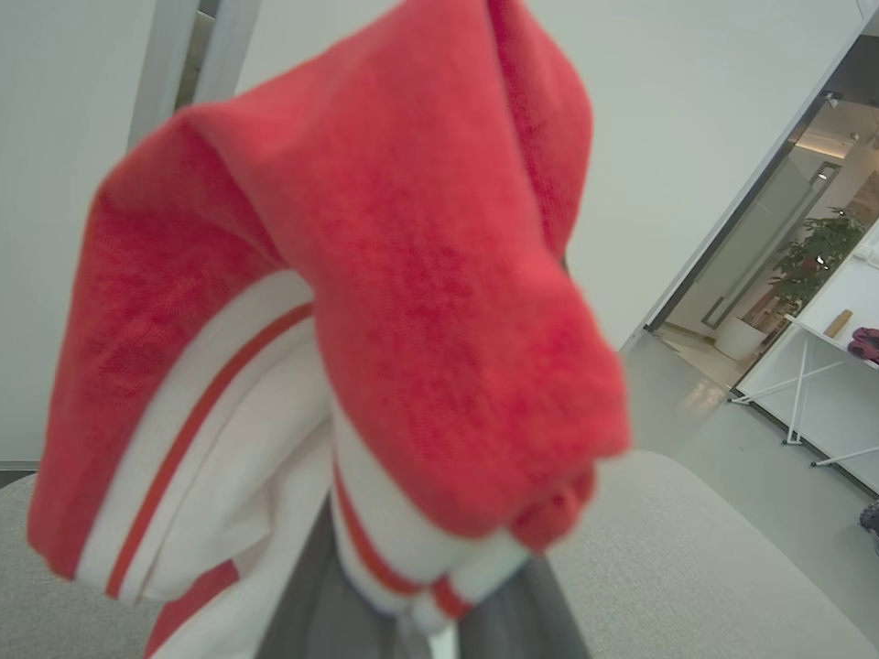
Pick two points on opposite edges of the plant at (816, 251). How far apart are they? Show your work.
Actual span ≈ 110.5 cm
Opposite edges: (760, 330), (847, 209)
Span in pixels = √((847 − 760)² + (330 − 209)²) = 149 px
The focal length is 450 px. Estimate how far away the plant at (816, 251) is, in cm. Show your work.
Depth = focal length × actual span / span in pixels = 450 × 110.5 / 149 = 333.7 cm
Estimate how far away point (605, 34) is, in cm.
61.8
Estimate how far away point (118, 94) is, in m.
0.442
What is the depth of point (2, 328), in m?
0.514
